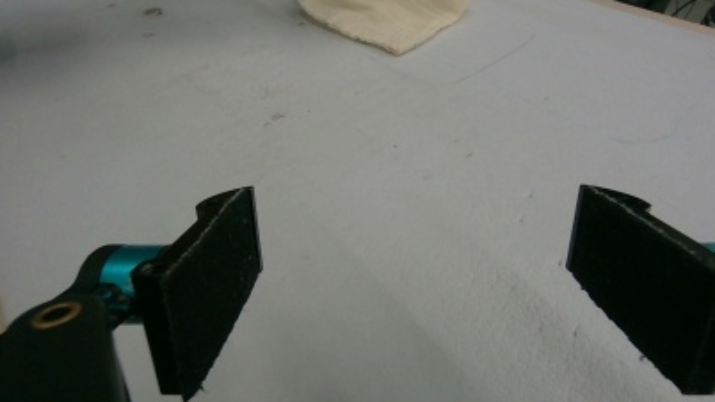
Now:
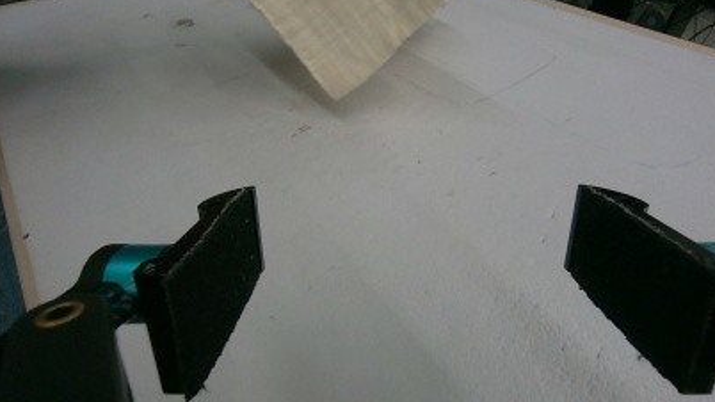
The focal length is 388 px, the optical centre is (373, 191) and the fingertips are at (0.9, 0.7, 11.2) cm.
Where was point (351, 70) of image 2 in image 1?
[327, 55]
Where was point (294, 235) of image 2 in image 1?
[268, 225]
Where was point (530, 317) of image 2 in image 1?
[507, 298]
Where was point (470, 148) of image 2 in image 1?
[447, 130]
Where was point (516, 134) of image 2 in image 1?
[493, 114]
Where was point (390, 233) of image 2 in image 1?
[365, 220]
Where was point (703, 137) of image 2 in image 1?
[681, 111]
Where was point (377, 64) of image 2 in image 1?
[354, 49]
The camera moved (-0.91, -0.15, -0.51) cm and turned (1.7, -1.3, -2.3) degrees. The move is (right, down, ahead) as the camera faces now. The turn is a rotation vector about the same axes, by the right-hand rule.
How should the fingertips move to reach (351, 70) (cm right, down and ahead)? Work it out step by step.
In image 1: (327, 55)
Lens distortion: small
Corrected for the turn = (327, 55) rotated by (-1.7, 1.3, 2.3) degrees = (342, 67)
Shift in x = 342 - 351 = -9 px, too small to triangulate
Depth ≈ 27.1 cm
Right of the camera = (x - centre x) × depth / focal length = (351 - 373) × 27.1 / 388 = -1.5 cm
Down from the camera = (y - centre y) × depth / focal length = (70 - 191) × 27.1 / 388 = -8.5 cm
From the fingertips = (right, down, depth) - fingertips = (-1.5, -8.5, 27.1) - (0.9, 0.7, 11.2) = (-2.4, -9.2, 15.9) cm
If I closed now, would that point be between the fingertips? no
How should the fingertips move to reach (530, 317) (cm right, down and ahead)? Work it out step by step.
In image 1: (507, 298)
Lens distortion: small
Corrected for the turn = (507, 298) rotated by (-1.7, 1.3, 2.3) degrees = (513, 317)
Shift in x = 513 - 530 = -17 px
Pixels from centre = 513 - 373 = 140 px
Depth = (focal length × move right - pixels from centre × move ahead) / shift = (388 × (-0.91) - 140 × (-0.51)) / (-17) = (-353.08 - (-71.4)) / (-17) = -281.68 / (-17) = 16.6 cm
Right of the camera = (x - centre x) × depth / focal length = (530 - 373) × 16.6 / 388 = 6.7 cm
Down from the camera = (y - centre y) × depth / focal length = (317 - 191) × 16.6 / 388 = 5.4 cm
From the fingertips = (right, down, depth) - fingertips = (6.7, 5.4, 16.6) - (0.9, 0.7, 11.2) = (5.8, 4.7, 5.4) cm
If I closed now, would that point be between the fingertips? no
